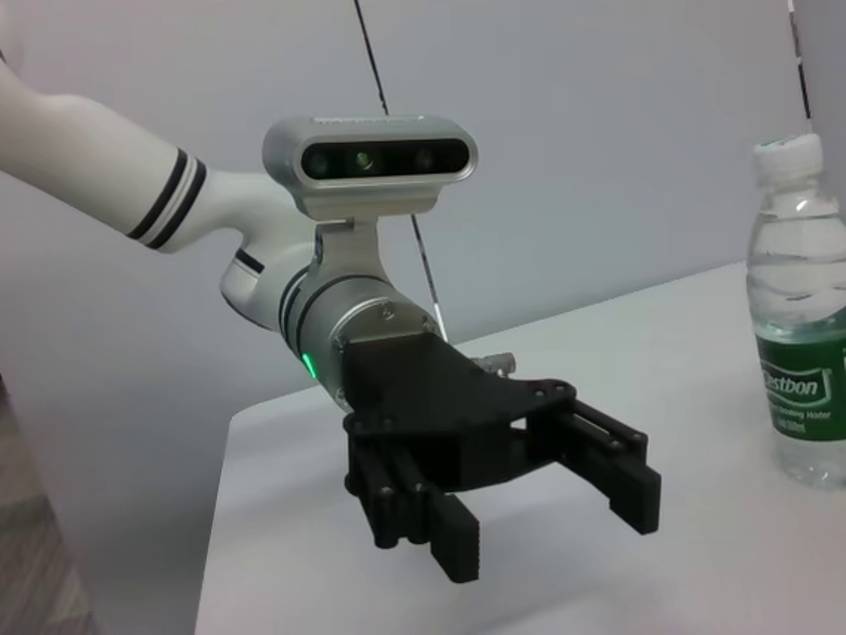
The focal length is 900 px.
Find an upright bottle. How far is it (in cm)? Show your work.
Location: (818, 330)
Edge pixels: (787, 139), (841, 486)
Apparent span = √((841 − 787)² + (486 − 139)²) = 351 px
Physical span ≈ 17.9 cm
Distance = focal length × physical span ÷ apparent span = 900 × 17.9 ÷ 351 = 45.9 cm
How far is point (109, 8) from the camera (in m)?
0.77
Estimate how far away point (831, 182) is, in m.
0.89
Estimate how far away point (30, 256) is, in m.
0.80
